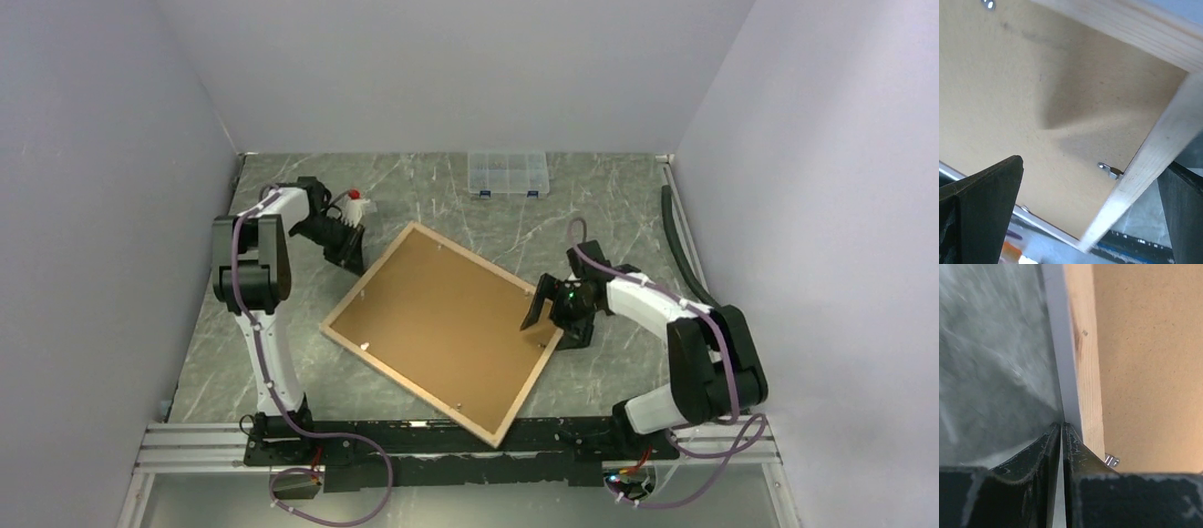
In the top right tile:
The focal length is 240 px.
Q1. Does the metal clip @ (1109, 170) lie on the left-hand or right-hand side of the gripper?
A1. right

